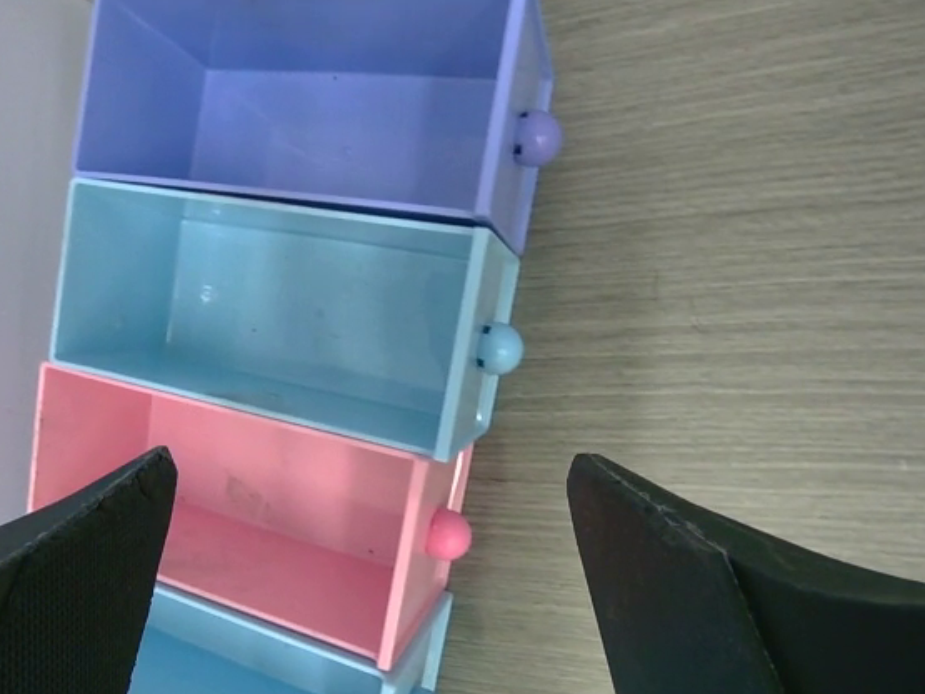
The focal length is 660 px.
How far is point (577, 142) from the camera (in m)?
0.261
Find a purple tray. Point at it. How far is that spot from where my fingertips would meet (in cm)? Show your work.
Where the fingertips would meet: at (378, 463), depth ≈ 14.9 cm
Purple tray: at (394, 95), depth ≈ 28.3 cm
Ahead = object depth − fingertip depth = 28.3 − 14.9 = 13.4 cm
Right of the fingertips ≈ 0.4 cm
Down from the fingertips ≈ -14.2 cm
Straight-line distance = √(ahead² + right² + down²) = √(13.4² + 0.4² + (-14.2)²) = 19.5 cm
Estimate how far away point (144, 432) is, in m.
0.329
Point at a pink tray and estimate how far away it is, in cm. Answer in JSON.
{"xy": [330, 536], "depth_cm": 30.4}
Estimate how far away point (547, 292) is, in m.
0.268
